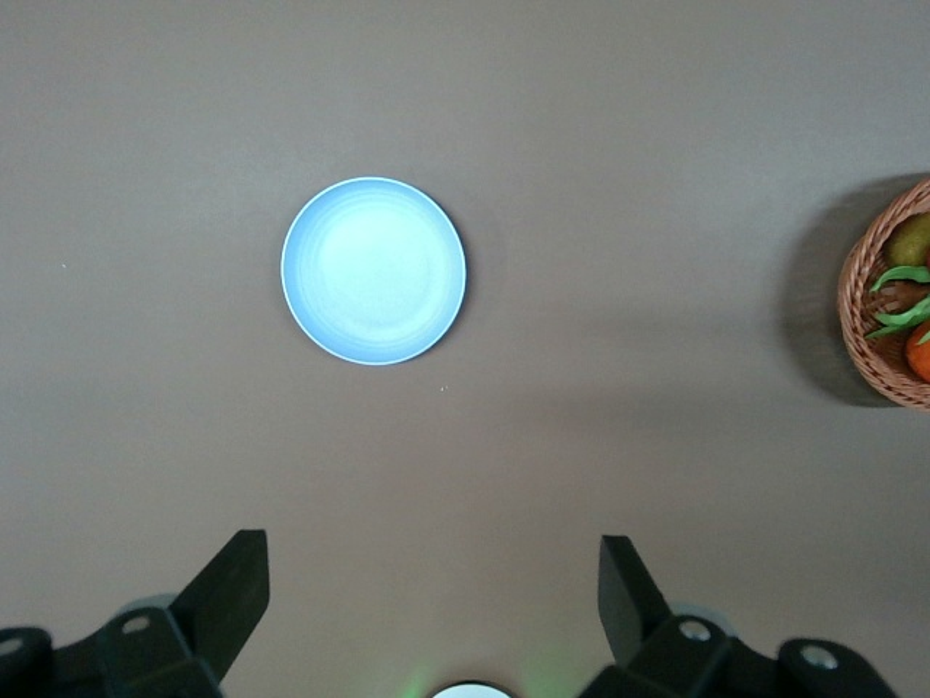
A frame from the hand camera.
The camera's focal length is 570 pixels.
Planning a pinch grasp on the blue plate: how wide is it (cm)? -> 20.2
